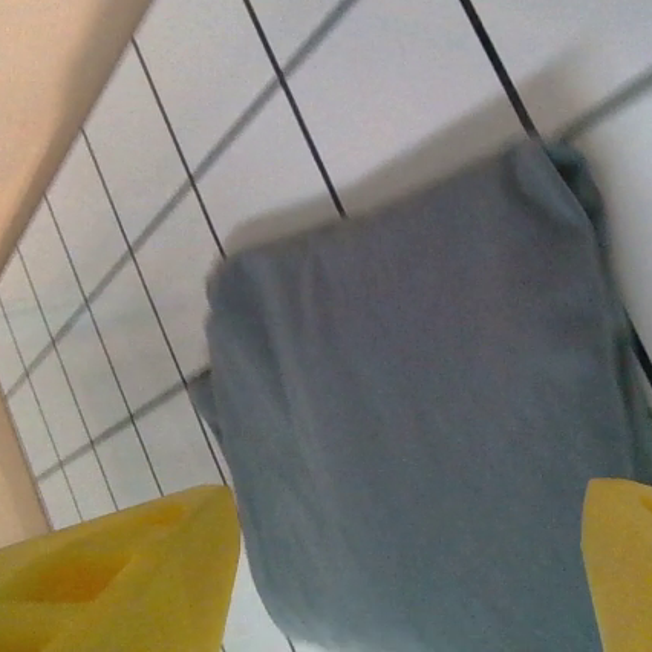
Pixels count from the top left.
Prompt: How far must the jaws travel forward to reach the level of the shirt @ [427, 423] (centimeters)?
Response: about 12.5 centimeters

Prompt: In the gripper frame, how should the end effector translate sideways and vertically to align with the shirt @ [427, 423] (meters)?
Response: 0.010 meters right; 0.083 meters down

